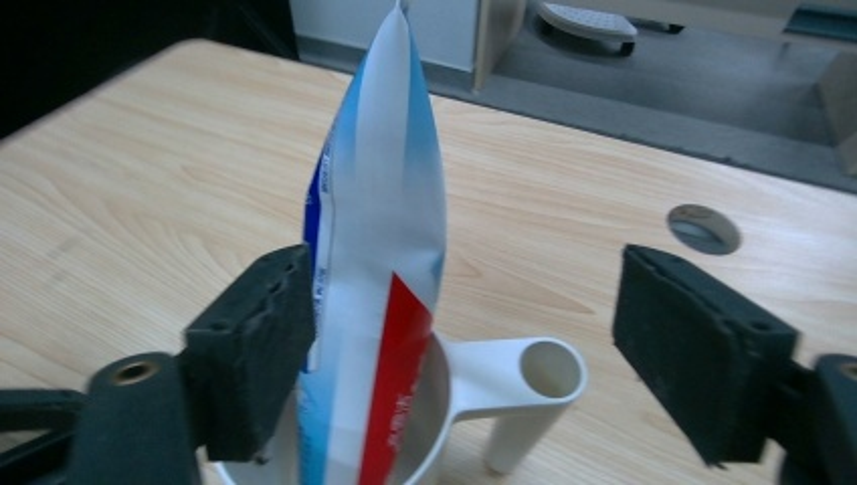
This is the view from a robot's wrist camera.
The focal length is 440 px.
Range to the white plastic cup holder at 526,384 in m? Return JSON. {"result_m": 0.134}
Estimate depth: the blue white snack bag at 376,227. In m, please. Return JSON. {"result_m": 0.117}
